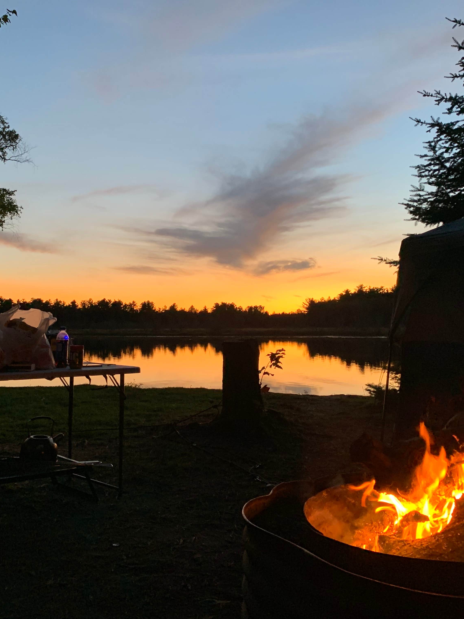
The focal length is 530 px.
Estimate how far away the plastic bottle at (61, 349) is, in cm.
408.6
